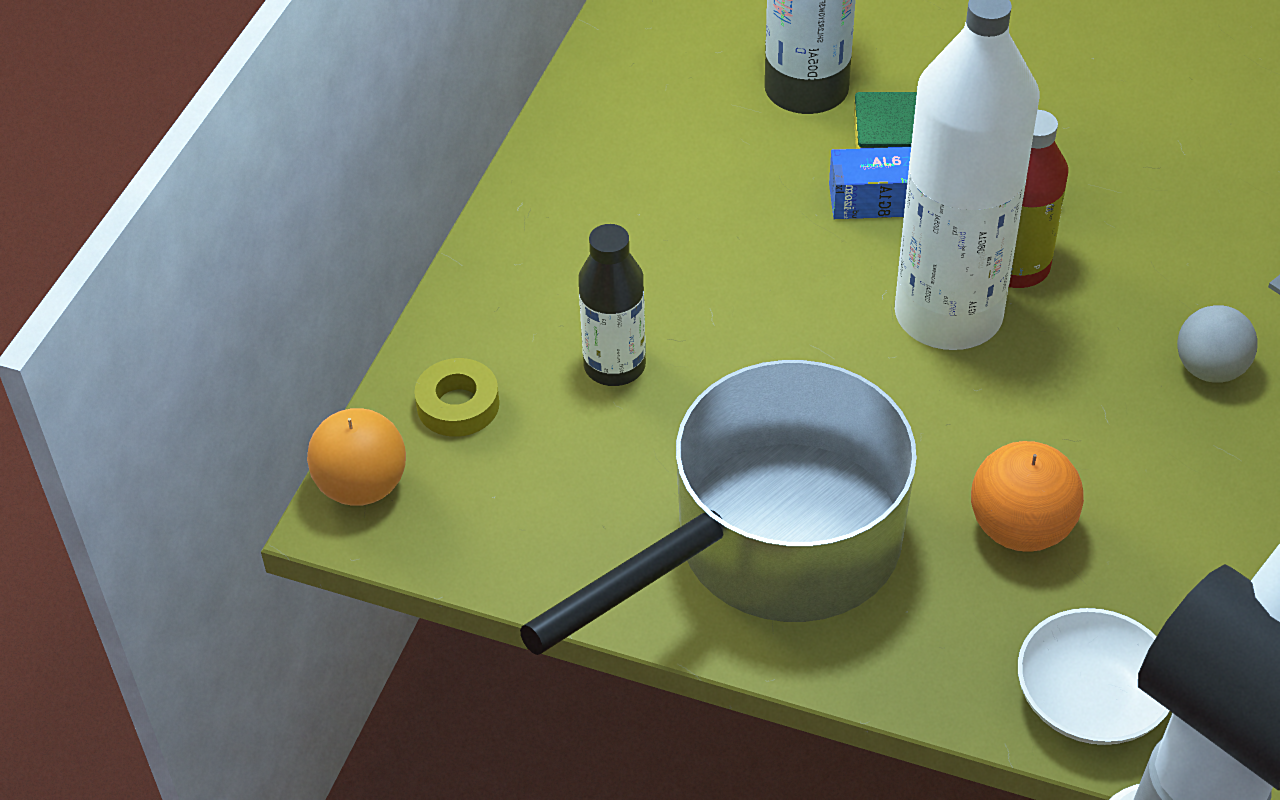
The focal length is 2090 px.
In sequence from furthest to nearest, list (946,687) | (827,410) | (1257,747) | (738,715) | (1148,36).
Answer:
1. (738,715)
2. (1148,36)
3. (827,410)
4. (946,687)
5. (1257,747)

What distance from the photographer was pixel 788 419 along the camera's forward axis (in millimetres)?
1581

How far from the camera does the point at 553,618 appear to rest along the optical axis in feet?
4.456

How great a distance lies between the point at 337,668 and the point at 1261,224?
1061mm

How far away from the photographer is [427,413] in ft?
5.283

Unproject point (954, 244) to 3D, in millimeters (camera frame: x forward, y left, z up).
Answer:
(1579, -237, 117)

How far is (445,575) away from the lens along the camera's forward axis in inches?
60.37

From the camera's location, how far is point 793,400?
1.565 metres

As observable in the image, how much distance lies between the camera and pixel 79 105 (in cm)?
305.4

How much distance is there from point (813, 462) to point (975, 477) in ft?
0.432

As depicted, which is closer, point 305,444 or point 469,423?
point 469,423

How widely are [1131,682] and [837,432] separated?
11.26 inches

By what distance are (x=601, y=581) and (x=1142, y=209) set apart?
652 mm

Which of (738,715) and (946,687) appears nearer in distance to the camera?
(946,687)

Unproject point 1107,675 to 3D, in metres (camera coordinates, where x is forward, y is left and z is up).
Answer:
(1.461, -0.327, -0.192)

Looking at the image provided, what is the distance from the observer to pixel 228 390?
1.798 meters

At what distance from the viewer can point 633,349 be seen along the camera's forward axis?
1.625m

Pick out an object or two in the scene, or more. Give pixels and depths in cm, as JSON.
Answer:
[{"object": "bottle", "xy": [612, 309], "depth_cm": 158.3}]
